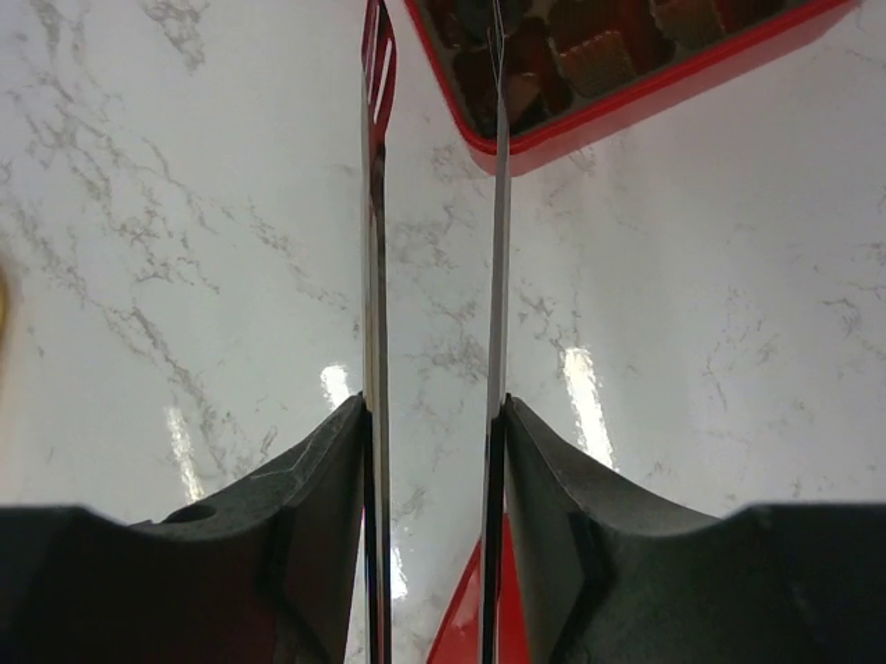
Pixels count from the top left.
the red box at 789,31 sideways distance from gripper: 14 centimetres to the right
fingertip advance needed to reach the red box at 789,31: 14 centimetres
